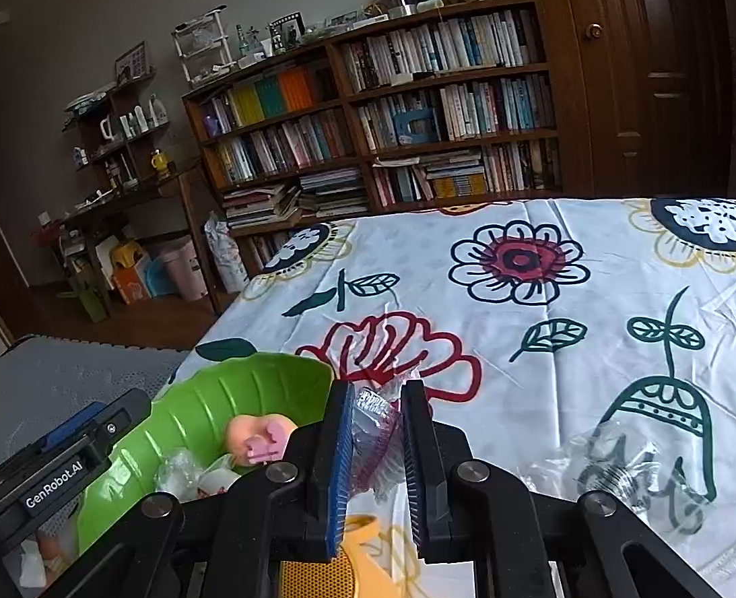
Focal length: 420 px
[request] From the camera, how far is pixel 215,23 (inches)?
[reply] 57.5 inches.
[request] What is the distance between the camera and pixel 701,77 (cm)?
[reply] 109.6 centimeters.
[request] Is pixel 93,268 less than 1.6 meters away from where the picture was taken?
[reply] No.
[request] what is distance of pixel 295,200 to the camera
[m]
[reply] 1.870 meters.
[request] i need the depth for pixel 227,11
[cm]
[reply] 153.0 centimeters.
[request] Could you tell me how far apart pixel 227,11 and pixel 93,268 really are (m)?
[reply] 1.869 meters.
